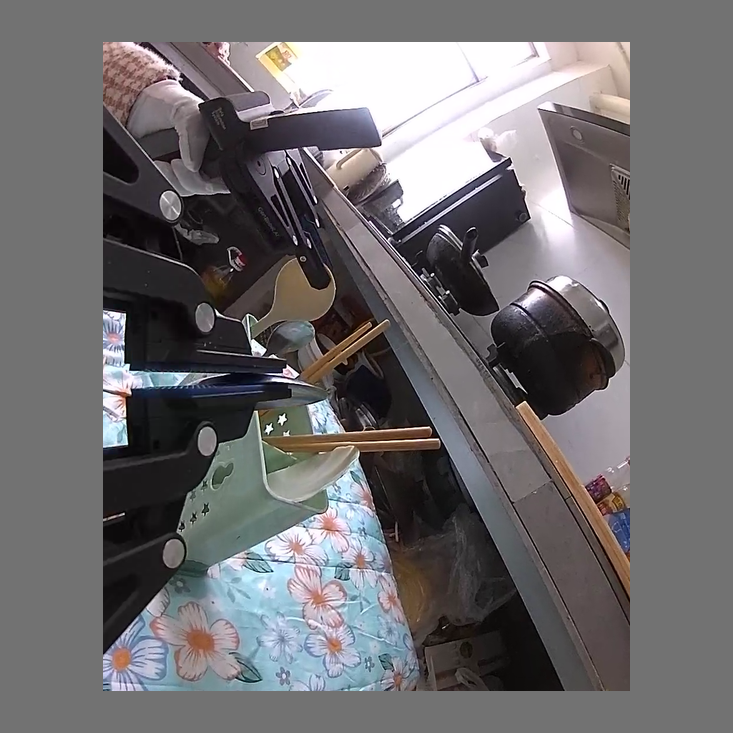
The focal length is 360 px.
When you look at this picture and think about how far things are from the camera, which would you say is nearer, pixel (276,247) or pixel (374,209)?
pixel (276,247)
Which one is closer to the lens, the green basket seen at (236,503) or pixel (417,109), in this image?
green basket seen at (236,503)
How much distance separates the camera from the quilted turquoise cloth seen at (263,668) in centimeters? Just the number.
20.5
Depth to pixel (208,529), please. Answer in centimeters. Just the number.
19.7
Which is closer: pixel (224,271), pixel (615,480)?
pixel (615,480)
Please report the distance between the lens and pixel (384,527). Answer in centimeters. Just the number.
66.1
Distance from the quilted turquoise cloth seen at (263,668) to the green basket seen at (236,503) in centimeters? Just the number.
16.2
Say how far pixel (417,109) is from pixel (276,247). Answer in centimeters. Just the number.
192.1
